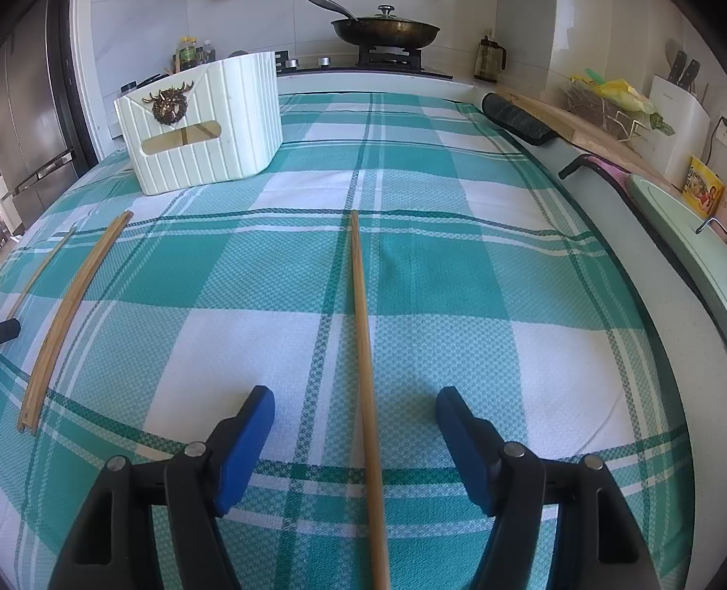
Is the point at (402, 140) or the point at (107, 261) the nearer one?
point at (107, 261)
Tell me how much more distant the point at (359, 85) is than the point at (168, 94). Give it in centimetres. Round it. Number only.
36
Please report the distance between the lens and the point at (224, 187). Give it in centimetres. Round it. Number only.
25
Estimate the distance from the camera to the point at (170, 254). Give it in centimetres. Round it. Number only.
18
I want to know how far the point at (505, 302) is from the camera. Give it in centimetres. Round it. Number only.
16
